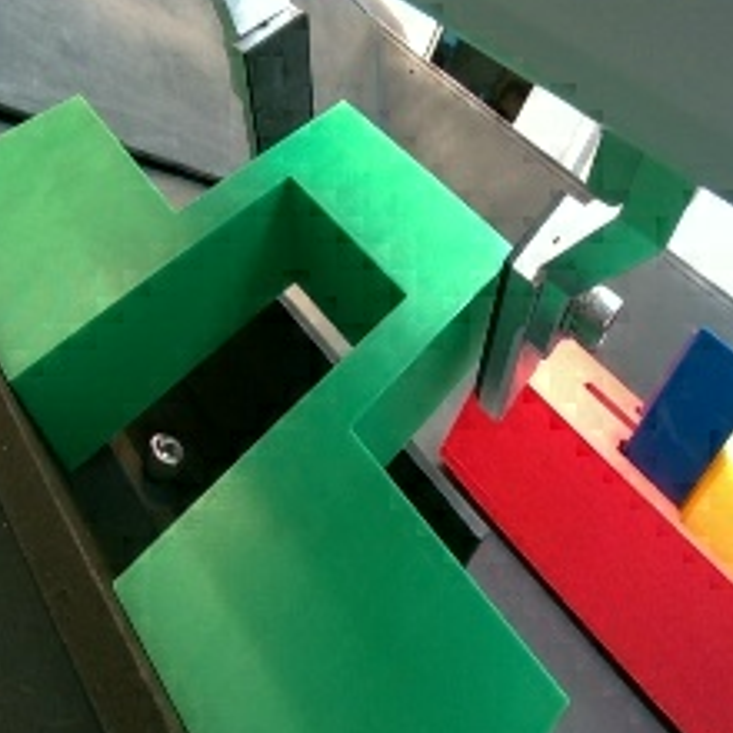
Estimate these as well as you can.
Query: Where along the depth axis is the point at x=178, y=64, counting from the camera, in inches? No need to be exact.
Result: approximately 14in
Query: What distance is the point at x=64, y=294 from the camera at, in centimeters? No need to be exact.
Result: approximately 11cm
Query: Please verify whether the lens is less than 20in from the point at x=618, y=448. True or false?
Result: true
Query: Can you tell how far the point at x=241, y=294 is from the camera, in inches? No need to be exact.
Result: approximately 6in
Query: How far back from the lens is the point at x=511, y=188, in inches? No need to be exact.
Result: approximately 22in
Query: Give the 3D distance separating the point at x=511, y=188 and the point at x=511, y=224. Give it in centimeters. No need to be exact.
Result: approximately 3cm
